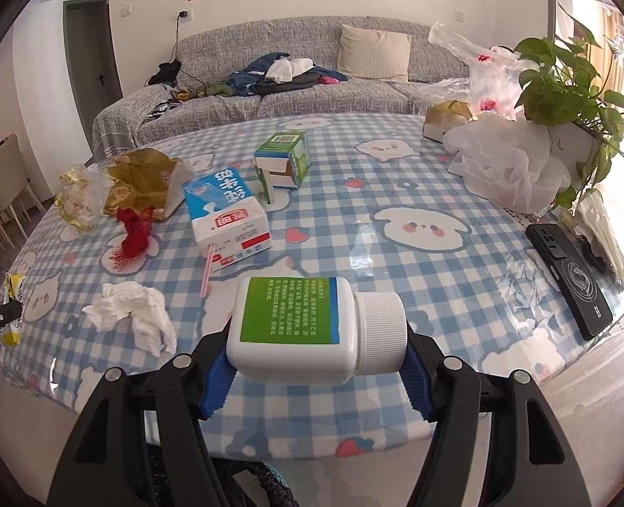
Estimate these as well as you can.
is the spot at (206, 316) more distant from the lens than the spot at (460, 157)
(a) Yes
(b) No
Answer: b
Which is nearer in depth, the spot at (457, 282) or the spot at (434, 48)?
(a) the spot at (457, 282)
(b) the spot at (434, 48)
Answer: a
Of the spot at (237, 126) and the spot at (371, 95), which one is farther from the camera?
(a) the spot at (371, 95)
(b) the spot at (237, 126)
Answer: a
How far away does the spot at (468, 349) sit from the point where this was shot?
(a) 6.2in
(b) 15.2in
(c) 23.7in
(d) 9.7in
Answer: a
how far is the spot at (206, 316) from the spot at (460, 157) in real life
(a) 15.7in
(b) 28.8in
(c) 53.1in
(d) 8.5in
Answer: a
